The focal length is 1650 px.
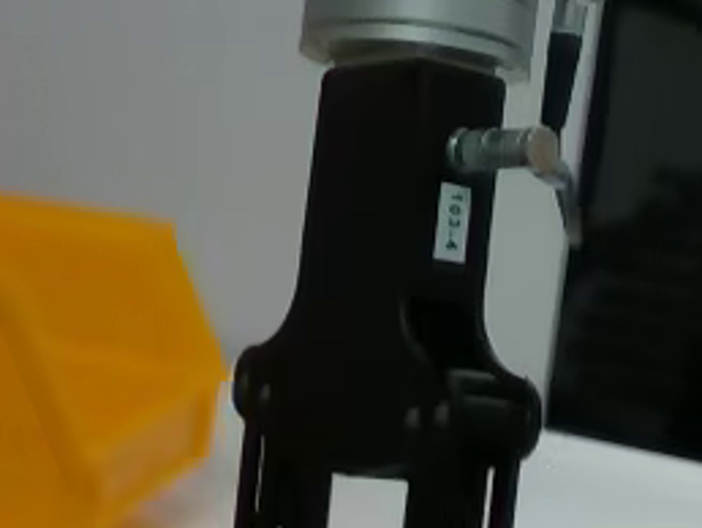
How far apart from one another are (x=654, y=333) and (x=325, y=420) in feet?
5.32

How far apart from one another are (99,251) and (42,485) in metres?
0.14

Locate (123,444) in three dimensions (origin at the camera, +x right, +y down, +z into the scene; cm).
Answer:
(-8.3, 6.6, 61.3)

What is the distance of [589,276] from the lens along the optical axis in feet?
6.61

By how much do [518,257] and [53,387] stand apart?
1.343ft

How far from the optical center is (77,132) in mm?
991

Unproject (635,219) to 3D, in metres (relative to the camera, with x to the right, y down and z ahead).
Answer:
(0.341, -0.054, 1.995)

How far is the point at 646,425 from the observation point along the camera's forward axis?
6.547 feet

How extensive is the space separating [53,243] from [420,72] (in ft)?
1.16

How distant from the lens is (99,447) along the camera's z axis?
23.34 inches

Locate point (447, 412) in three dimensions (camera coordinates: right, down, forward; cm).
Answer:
(2.2, 3.3, 37.4)

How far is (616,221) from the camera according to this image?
200.5 cm

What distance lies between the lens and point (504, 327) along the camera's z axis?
0.94m

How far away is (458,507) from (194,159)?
24.39 inches

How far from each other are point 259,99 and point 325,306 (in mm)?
577

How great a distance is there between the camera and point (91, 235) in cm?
70.2

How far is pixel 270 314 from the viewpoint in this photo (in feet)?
3.20

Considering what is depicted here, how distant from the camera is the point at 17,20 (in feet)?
3.24
